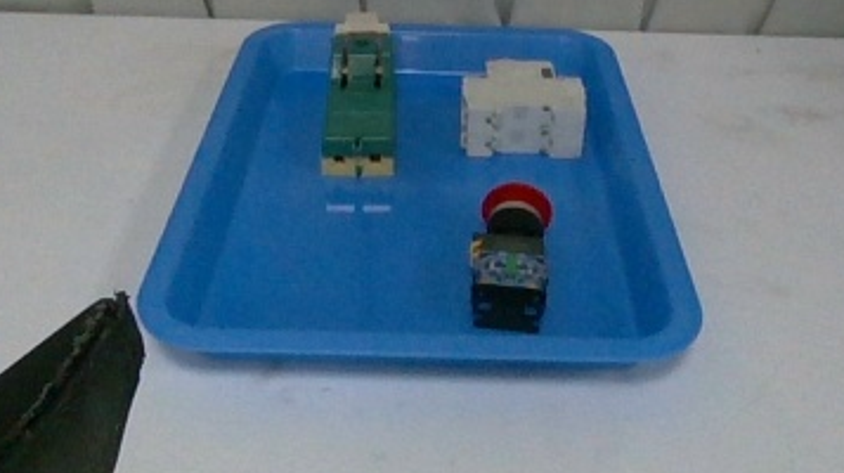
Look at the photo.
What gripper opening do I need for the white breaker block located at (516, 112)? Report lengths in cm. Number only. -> 7.5
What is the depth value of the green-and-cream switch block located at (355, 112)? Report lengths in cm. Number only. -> 57.8
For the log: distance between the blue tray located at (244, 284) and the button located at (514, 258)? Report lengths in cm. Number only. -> 14.1
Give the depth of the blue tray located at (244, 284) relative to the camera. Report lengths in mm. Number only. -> 488
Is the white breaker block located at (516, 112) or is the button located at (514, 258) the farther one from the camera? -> white breaker block
